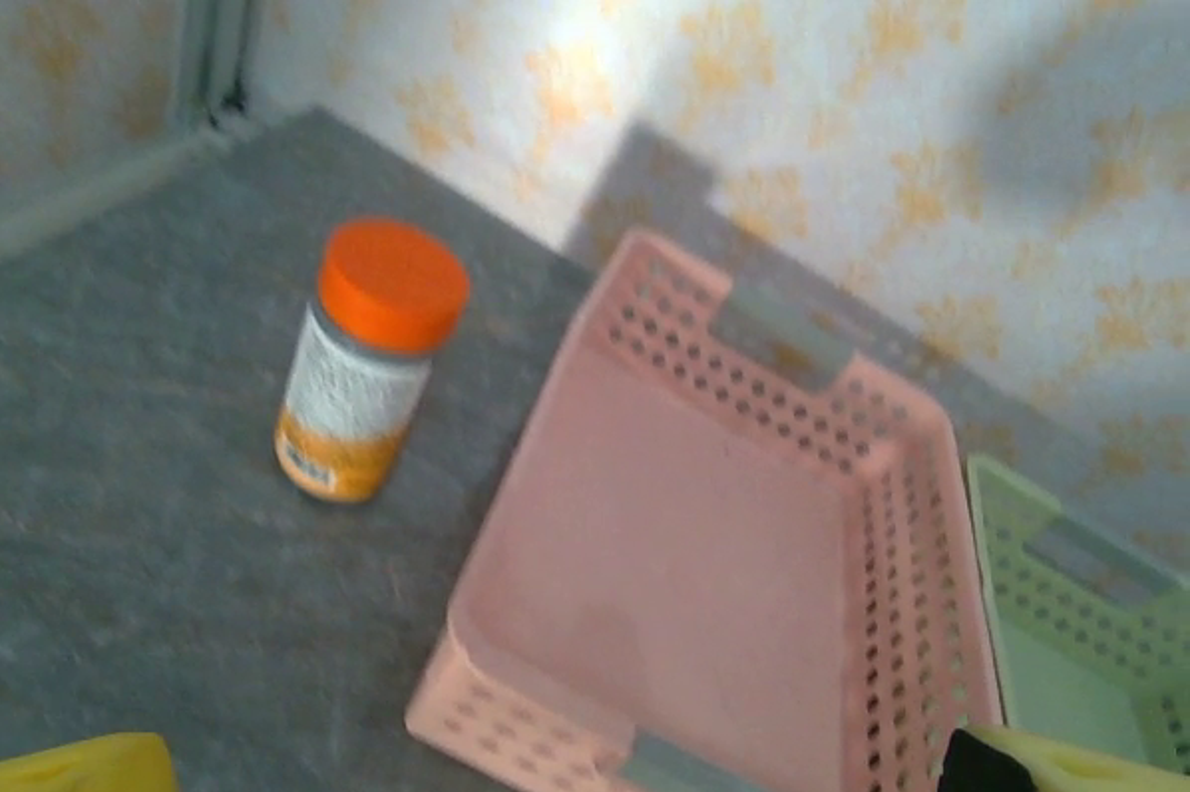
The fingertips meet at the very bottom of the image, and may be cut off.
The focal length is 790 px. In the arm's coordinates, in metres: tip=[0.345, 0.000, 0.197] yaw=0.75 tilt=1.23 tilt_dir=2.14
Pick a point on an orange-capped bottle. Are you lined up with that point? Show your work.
Orange-capped bottle: at (391, 297)
Going straight down, the gripper lands: below the image
Gap right in the image ≈ -0.021 m
Gap up in the image ≈ 0.185 m
Image right, in the arm's axes = (cos(yaw), sin(yaw)) = (cos(0.75), sin(0.75)) = (0.732, 0.682)
Image up, in the arm's axes = (-sin(yaw), cos(yaw)) = (-0.682, 0.732)
Move = gap right * image right + gap up * image up = -0.021 * (0.732, 0.682) + 0.185 * (-0.682, 0.732) = (-0.142, 0.121) m
New position = tip + move = (0.345, 0.000) + (-0.142, 0.121) = (0.203, 0.121) m
Distance to move = sqrt((-0.142)^2 + 0.121^2) = 0.187 m
Lined up (within 0.02 m)? 0.187 >= 0.02, so no
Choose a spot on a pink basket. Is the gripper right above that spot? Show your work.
Pink basket: at (715, 647)
Going straight down, the gripper lands: below the image
Gap right in the image ≈ 0.171 m
Gap up in the image ≈ 0.150 m
Image right, in the arm's axes = (cos(yaw), sin(yaw)) = (cos(0.75), sin(0.75)) = (0.732, 0.682)
Image up, in the arm's axes = (-sin(yaw), cos(yaw)) = (-0.682, 0.732)
Move = gap right * image right + gap up * image up = 0.171 * (0.732, 0.682) + 0.150 * (-0.682, 0.732) = (0.023, 0.226) m
New position = tip + move = (0.345, 0.000) + (0.023, 0.226) = (0.368, 0.226) m
Distance to move = sqrt(0.023^2 + 0.226^2) = 0.227 m
Lined up (within 0.02 m)? 0.227 >= 0.02, so no
